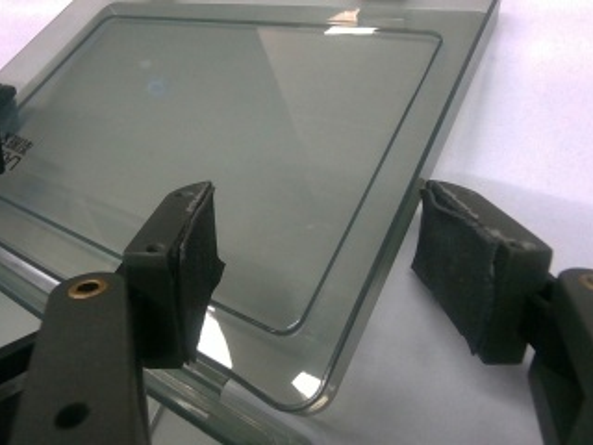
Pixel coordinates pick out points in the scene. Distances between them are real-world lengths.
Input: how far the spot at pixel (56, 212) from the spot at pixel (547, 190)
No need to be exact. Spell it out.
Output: Seventeen centimetres
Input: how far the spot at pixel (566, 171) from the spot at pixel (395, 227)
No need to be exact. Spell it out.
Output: Five centimetres
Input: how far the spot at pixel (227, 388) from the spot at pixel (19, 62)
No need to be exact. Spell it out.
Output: Twenty-four centimetres
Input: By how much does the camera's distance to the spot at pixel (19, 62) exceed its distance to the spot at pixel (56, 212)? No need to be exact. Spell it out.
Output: Seven centimetres
